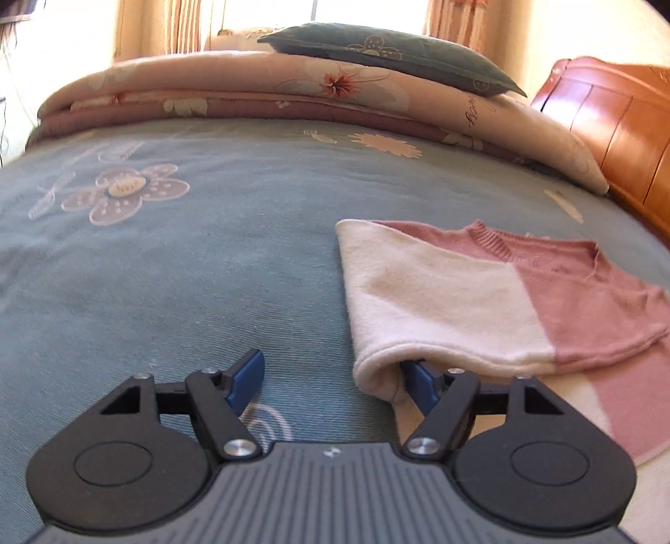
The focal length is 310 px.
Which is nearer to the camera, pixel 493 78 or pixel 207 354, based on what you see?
pixel 207 354

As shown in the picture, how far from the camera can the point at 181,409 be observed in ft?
0.29

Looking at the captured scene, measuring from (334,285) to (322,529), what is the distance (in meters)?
0.18

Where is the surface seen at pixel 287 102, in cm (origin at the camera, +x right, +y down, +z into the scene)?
(-10.8, -43.6, 66.1)

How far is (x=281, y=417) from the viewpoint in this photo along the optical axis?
0.14 meters

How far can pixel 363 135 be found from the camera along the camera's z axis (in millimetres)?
609

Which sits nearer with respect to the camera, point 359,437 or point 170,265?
point 359,437

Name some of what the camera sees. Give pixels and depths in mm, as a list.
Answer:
- sweater (439,301): 202 mm
- bedspread (175,268): 207 mm

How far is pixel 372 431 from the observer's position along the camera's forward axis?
0.14 metres

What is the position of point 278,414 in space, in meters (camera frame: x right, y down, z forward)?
(-0.025, 0.062, 0.136)

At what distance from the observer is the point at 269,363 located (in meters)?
0.16

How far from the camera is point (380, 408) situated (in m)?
0.15

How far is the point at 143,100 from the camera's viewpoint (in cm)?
62.1

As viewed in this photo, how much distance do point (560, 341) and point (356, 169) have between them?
0.34m

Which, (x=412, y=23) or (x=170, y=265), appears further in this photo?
(x=412, y=23)

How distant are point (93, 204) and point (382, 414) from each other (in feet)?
1.18

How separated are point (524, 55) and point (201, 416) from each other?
2.39 meters

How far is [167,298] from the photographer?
0.18 metres
